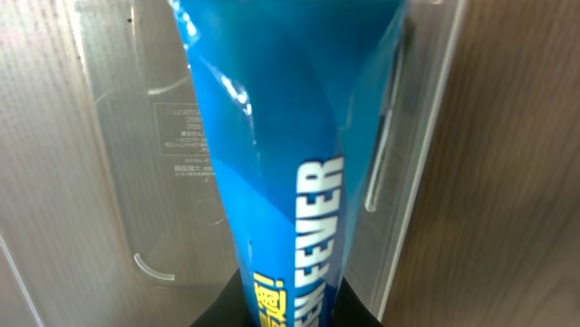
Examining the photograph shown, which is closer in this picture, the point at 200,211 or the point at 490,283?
the point at 200,211

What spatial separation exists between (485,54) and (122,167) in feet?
0.694

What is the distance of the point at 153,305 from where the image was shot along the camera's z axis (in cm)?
21.3

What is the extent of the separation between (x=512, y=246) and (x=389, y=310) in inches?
4.28

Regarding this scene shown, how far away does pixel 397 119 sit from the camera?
17.1cm

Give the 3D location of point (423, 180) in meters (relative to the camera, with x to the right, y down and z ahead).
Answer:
(0.089, 0.012, 0.191)

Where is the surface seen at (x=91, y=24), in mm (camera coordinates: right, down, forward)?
(-91, -63, 135)

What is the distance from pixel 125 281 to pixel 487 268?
0.275m

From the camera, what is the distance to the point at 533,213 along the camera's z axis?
0.214 meters

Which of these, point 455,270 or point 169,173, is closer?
point 169,173

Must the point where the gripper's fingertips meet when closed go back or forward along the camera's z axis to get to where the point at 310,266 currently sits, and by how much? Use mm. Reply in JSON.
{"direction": "back", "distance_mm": 40}

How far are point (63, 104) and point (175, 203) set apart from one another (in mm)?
77

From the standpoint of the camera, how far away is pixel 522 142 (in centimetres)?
18.7

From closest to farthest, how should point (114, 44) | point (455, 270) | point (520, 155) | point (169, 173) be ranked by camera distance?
point (114, 44), point (169, 173), point (520, 155), point (455, 270)

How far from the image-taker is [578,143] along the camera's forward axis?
0.192 meters

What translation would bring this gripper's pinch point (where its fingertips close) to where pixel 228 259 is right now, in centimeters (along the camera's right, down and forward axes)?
(-4.0, 3.2, 10.7)

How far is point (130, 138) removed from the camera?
15.9cm

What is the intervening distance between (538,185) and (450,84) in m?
0.110

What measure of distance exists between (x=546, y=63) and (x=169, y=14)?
0.205 m

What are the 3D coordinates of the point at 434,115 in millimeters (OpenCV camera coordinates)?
(87, -27, 173)

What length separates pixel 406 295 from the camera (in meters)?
0.238

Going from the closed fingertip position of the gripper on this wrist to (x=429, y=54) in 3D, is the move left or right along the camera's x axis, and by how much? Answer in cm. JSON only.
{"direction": "right", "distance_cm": 7.7}

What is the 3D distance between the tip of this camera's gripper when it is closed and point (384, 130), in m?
0.111

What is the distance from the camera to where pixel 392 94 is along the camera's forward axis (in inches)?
6.47

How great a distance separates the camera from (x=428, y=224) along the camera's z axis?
20.8cm

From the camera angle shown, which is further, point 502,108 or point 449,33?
point 502,108

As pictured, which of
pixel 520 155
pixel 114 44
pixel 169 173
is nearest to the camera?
pixel 114 44
